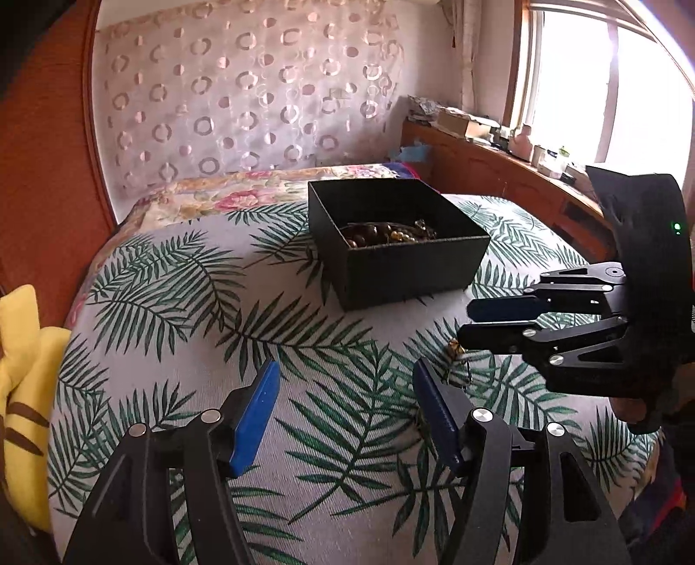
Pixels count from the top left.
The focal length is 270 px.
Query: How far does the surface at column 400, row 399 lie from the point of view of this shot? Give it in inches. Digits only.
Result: 6.0
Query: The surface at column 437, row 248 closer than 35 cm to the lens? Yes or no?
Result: yes
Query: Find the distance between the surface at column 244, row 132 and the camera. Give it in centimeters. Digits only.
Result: 156.3
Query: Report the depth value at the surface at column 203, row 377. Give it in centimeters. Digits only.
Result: 15.0
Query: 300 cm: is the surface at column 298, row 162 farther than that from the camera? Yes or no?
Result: no
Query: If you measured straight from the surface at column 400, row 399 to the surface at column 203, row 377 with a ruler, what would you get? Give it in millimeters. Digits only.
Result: 126
